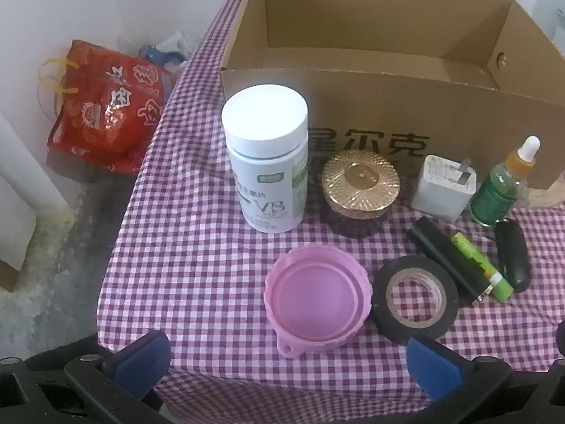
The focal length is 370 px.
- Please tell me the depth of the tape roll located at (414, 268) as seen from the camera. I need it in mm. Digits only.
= 257
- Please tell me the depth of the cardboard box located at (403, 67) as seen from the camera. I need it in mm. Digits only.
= 371
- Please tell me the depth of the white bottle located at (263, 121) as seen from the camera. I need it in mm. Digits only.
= 186
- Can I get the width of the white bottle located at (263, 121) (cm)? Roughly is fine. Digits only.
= 4
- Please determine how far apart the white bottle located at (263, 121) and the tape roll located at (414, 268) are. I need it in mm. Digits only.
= 149
